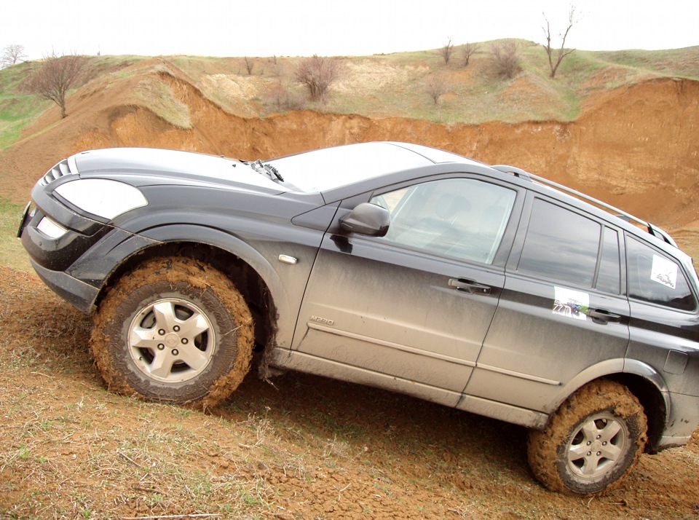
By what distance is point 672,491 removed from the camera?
16.7 ft

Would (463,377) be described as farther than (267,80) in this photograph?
No

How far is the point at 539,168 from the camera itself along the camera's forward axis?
1064 inches

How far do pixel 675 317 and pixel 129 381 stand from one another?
368 cm

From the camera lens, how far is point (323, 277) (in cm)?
372

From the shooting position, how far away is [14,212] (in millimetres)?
12297

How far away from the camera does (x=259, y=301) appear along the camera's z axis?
403 centimetres

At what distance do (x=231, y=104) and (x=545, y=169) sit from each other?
13.4m

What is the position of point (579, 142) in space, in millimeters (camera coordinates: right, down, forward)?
(9948, -5076, 27375)

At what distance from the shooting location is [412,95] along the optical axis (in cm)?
2884

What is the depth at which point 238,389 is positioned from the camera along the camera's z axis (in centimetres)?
448

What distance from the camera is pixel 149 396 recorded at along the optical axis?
3.63 metres

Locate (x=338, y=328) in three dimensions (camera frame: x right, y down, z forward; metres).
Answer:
(-0.07, 0.41, 3.79)

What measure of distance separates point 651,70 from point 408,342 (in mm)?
30919

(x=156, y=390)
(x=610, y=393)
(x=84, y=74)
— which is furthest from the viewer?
(x=84, y=74)

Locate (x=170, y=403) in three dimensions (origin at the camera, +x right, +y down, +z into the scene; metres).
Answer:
(-1.04, 0.83, 3.66)

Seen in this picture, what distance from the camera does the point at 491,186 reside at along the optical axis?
13.6 ft

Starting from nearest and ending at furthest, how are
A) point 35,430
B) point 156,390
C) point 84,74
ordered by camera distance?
point 35,430
point 156,390
point 84,74

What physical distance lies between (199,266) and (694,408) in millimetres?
3643

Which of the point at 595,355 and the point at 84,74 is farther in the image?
the point at 84,74

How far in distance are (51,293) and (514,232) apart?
3.56 metres

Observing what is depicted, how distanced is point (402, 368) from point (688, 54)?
33117 millimetres

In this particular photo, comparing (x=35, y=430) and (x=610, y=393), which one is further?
(x=610, y=393)
